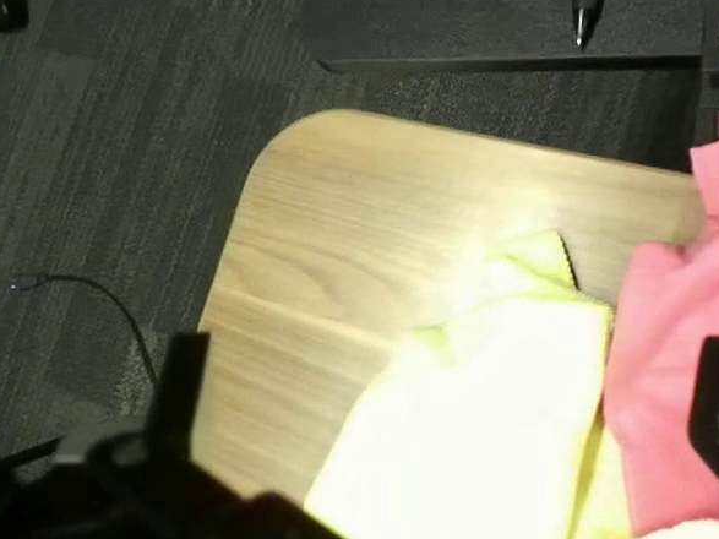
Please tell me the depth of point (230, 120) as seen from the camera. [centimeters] Somewhere near 132.4cm.
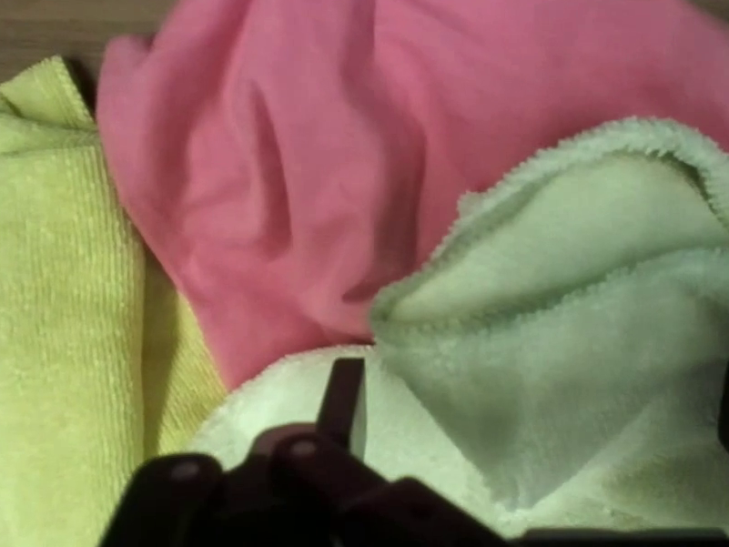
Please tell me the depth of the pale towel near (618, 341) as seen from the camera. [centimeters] Somewhere near 14.3cm.
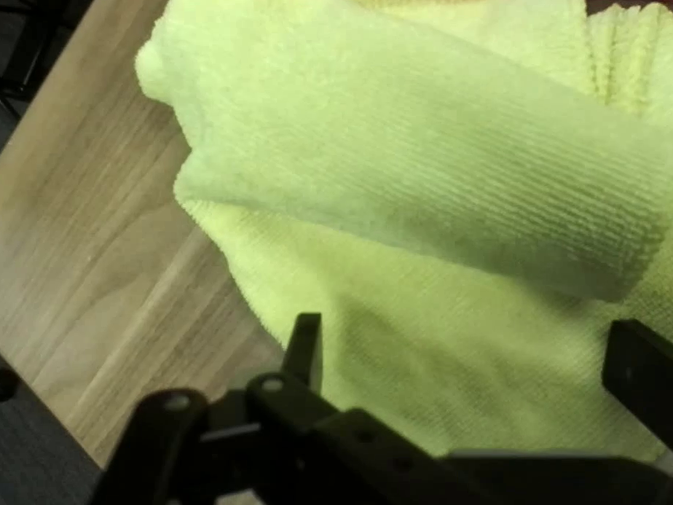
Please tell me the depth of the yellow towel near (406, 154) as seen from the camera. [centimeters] Somewhere near 13.7cm.
